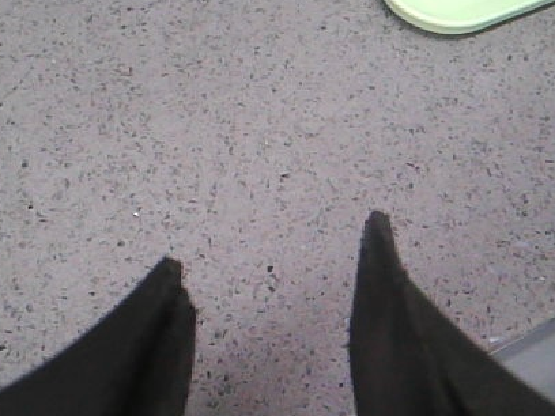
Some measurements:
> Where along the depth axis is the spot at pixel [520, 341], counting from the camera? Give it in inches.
roughly 10.2 in
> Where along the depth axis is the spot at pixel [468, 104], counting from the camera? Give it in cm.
roughly 30.2 cm
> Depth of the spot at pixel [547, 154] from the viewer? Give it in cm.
roughly 29.4 cm
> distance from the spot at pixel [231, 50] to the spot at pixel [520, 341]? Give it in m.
roughly 0.176 m
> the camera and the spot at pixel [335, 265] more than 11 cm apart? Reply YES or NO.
YES
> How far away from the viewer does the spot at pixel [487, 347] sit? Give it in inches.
roughly 10.2 in
